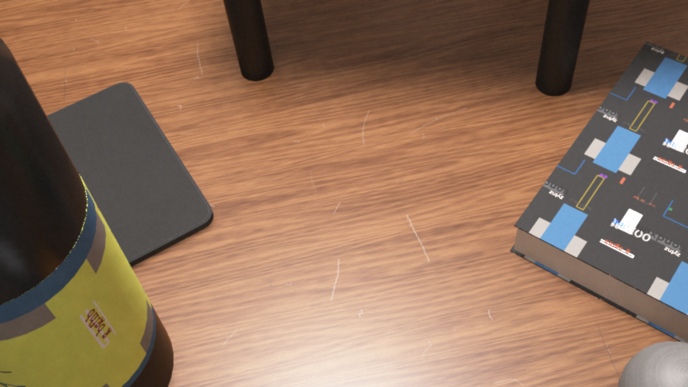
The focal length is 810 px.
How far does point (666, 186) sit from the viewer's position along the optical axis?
488mm

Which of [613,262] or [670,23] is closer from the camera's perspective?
[613,262]

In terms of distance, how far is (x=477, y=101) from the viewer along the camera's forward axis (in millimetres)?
578

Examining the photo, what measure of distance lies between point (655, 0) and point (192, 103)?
1.193 ft

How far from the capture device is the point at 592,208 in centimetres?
48.3

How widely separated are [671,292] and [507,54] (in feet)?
0.76

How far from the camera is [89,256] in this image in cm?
35.5

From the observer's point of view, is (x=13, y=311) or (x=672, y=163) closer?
(x=13, y=311)

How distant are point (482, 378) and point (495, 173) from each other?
146 millimetres

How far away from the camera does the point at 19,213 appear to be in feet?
1.00

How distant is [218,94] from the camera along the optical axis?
0.60 m

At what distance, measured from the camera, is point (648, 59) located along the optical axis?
1.806ft

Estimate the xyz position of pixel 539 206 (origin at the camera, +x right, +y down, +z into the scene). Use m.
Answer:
(0.117, 0.008, 0.486)

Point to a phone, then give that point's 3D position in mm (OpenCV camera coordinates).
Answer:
(131, 171), at (-145, -15, 553)

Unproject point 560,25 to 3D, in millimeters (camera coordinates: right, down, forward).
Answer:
(140, -109, 524)

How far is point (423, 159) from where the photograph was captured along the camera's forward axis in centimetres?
55.1

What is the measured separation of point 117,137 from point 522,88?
29.1 cm

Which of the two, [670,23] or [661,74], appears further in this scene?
[670,23]
